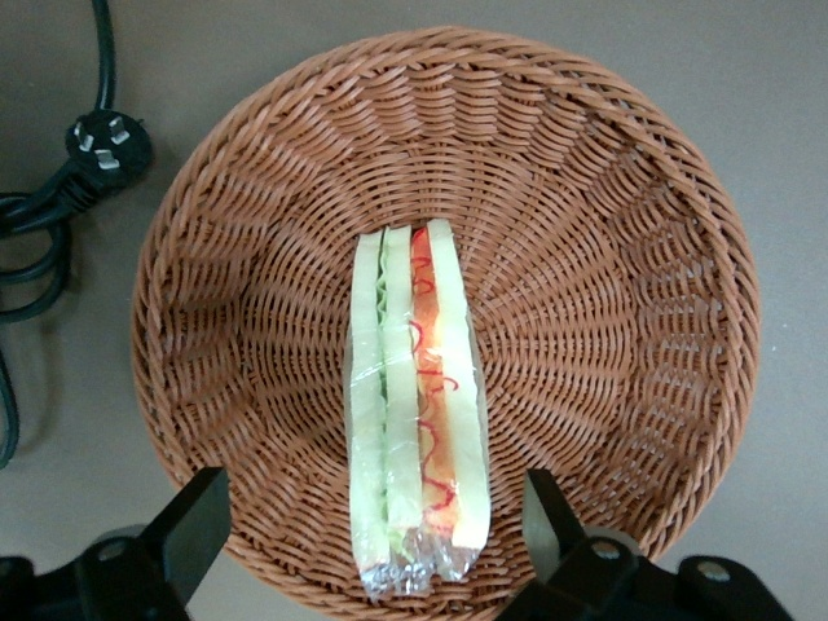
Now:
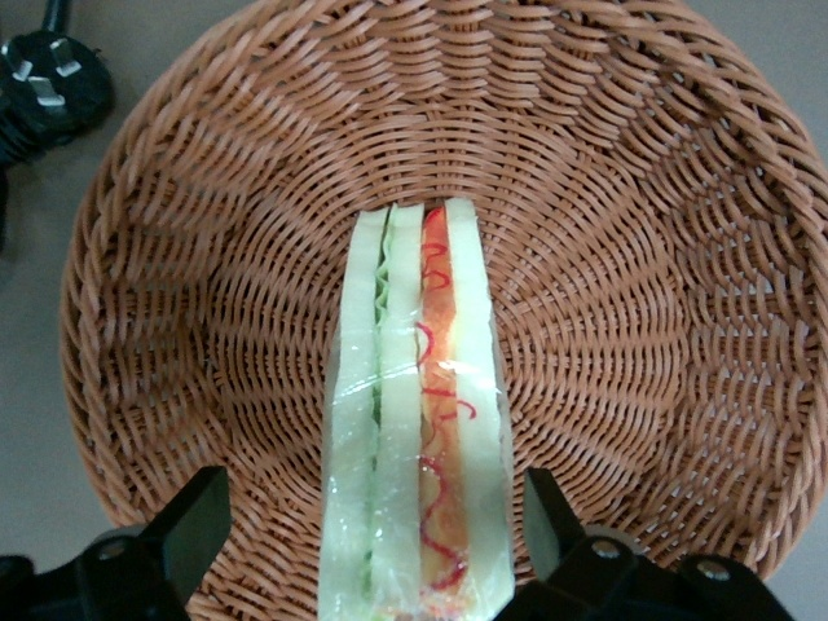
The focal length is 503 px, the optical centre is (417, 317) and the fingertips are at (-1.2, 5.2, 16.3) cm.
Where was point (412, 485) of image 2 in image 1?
[413, 439]
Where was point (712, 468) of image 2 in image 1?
[660, 423]
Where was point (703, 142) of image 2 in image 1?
[626, 163]
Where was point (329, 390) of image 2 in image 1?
[346, 376]
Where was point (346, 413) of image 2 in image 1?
[361, 392]
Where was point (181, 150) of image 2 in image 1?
[217, 198]
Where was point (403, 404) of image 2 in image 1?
[403, 382]
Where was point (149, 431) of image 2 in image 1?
[202, 422]
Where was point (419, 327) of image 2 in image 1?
[412, 324]
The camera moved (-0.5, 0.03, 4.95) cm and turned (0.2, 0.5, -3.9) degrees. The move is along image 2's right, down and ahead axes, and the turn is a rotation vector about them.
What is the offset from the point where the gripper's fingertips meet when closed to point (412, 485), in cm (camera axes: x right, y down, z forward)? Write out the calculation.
Match in image 1: (413, 439)
Lens distortion: small
With the camera's turn undone = (413, 439) rotated by (-0.2, -0.5, 3.9) degrees = (400, 440)
Shift in y = 440 - 485 = -45 px
Pixels from centre = 440 - 317 = 123 px
Depth = (focal length * move down - pixels from centre * move ahead) / shift = (503 * 0.03 - 123 * 4.95) / (-45) = (15.09 - 608.85) / (-45) = -593.76 / (-45) = 13.2 cm
Right of the camera = (x - centre x) * depth / focal length = (412 - 417) * 13.2 / 503 = -0.1 cm
Down from the camera = (y - centre y) * depth / focal length = (485 - 317) * 13.2 / 503 = 4.4 cm
From the fingertips = (right, down, depth) - fingertips = (-0.1, 4.4, 13.2) - (-1.2, 5.2, 16.3) = (1.1, -0.8, -3.1) cm
Is that point where the fingertips would close? maybe
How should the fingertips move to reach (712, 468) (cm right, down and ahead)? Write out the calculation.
Match in image 1: (660, 423)
Lens distortion: small
With the camera's turn undone = (660, 423) rotated by (-0.2, -0.5, 3.9) degrees = (647, 440)
Shift in x = 647 - 712 = -65 px
Pixels from centre = 647 - 417 = 230 px
Depth = (focal length * move right - pixels from centre * move ahead) / shift = (503 * (-0.5) - 230 * 4.95) / (-65) = (-251.5 - 1138.5) / (-65) = -1390 / (-65) = 21.4 cm
Right of the camera: about 12.7 cm
Down from the camera: about 6.5 cm
From the fingertips = (right, down, depth) - fingertips = (12.7, 6.5, 21.4) - (-1.2, 5.2, 16.3) = (13.9, 1.3, 5.1) cm
Is that point where the fingertips would close? no
